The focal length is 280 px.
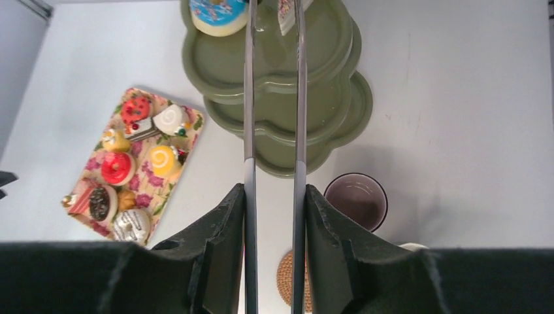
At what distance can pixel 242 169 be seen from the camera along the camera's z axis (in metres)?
0.53

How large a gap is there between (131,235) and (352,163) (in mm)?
418

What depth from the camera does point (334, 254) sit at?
68 mm

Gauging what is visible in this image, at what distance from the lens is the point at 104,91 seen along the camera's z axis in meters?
0.64

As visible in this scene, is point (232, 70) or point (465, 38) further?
point (465, 38)

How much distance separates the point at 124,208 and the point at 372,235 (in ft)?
1.88

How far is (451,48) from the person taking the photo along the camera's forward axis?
0.50 m

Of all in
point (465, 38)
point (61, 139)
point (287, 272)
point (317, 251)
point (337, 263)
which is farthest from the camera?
point (61, 139)

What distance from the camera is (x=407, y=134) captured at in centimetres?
48.4

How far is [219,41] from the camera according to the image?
0.30 meters

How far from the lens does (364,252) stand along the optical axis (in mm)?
66

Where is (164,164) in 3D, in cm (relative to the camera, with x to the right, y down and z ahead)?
(-21.5, 1.4, 52.4)

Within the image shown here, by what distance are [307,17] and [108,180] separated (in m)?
0.48

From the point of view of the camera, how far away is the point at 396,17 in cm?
53.6

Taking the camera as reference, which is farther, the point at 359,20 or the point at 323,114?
the point at 359,20

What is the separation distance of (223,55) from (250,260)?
0.23 metres

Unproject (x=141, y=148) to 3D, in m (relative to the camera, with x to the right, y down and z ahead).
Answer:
(-0.285, -0.019, 0.580)

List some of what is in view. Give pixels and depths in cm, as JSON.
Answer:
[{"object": "stand", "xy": [327, 125], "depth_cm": 37.4}]
